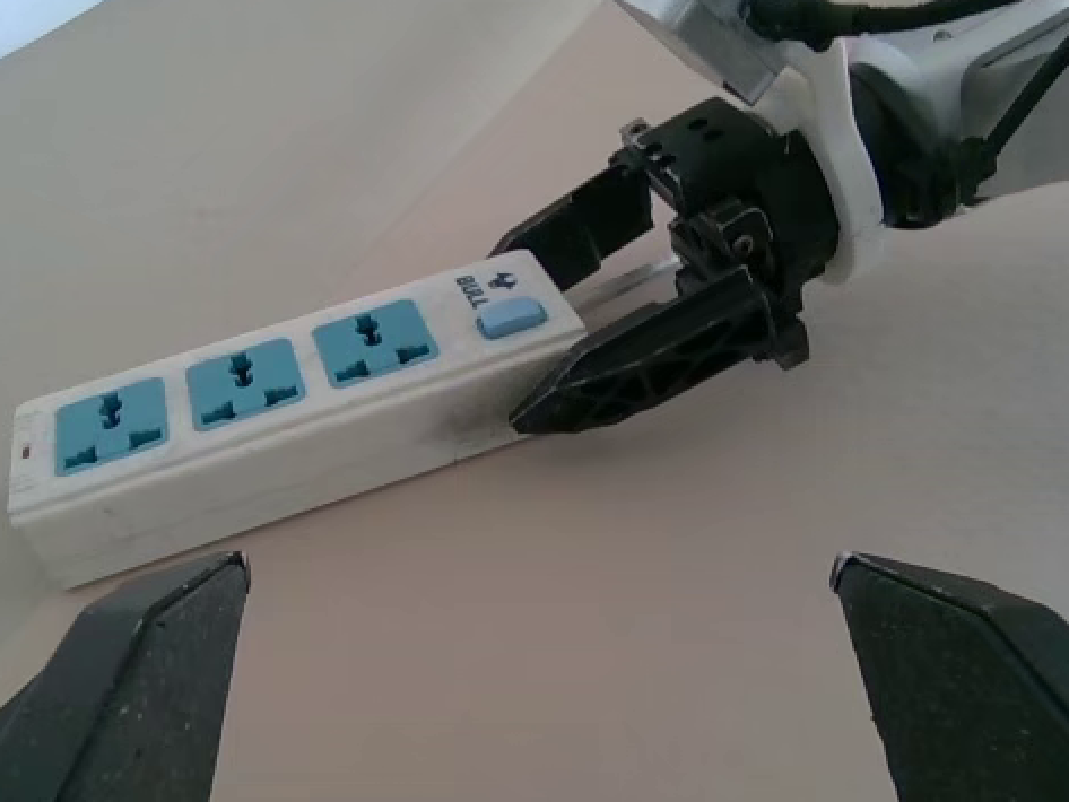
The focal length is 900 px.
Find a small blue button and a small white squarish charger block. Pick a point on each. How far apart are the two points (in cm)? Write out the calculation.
Small blue button: at (502, 319), depth ≈ 27.0 cm
Small white squarish charger block: at (150, 461), depth ≈ 25.5 cm
Offset in the image plane ≈ 11.1 cm
Depth offset = 27.0 - 25.5 = 1.5 cm
Total distance = sqrt(offset in the image plane^2 + depth offset^2) = sqrt(11.1^2 + 1.5^2) = 11.2 cm
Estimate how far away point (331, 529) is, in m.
0.27
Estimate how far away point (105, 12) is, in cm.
62.0
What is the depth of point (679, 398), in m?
0.29
